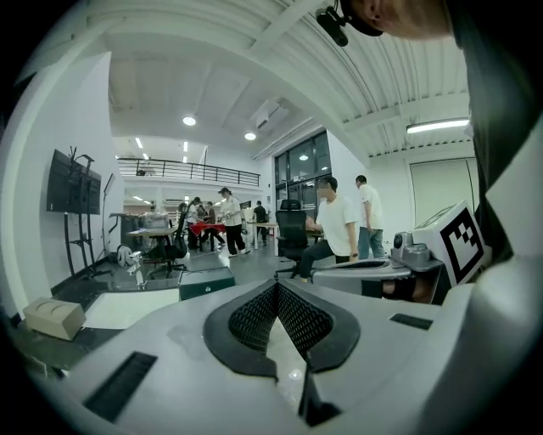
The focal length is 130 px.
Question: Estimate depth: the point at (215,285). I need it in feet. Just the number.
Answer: 1.6

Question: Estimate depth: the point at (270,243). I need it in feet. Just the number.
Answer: 14.3

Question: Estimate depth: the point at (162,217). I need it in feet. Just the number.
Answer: 7.1

